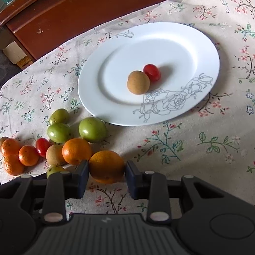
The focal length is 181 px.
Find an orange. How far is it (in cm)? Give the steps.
Pixel: (107, 165)
Opposite edges: (107, 150), (107, 184)
Span in the image = 184 − 150 = 34 px
True span ≈ 2.8 cm
Depth = focal length × true span ÷ span in the image = 181 × 2.8 ÷ 34 = 14.9 cm
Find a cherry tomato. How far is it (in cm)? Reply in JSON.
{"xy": [151, 72], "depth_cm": 20.9}
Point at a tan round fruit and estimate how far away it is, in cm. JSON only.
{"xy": [138, 82], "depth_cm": 20.3}
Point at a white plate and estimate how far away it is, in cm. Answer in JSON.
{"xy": [157, 44], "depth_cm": 25.6}
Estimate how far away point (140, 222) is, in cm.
5.4
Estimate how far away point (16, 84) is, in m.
0.410
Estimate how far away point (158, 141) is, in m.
0.176
